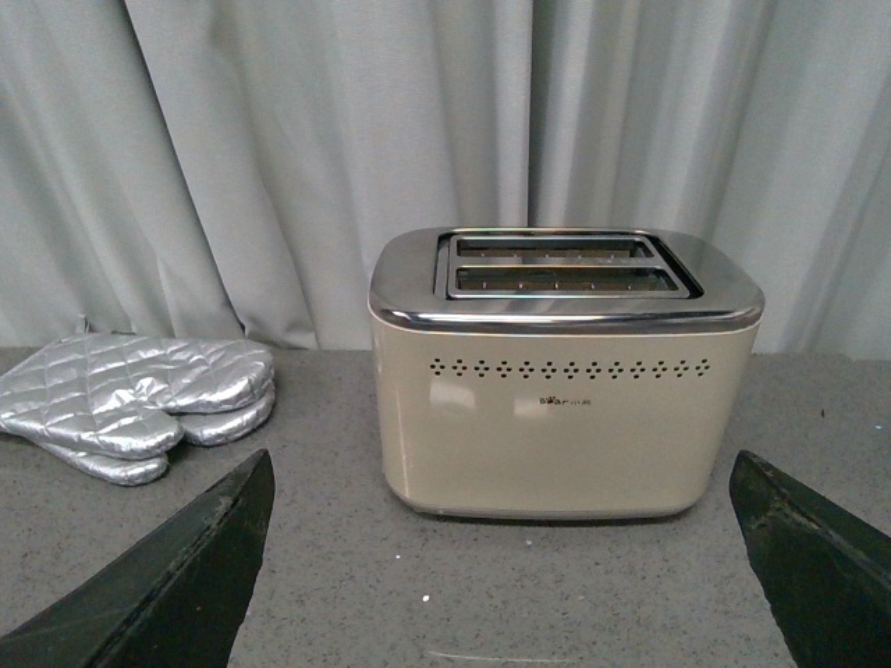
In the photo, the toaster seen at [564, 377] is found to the right of the gripper.
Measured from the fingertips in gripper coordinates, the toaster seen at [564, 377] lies 2.5 inches to the right, 4.6 inches down and 8.0 inches forward.
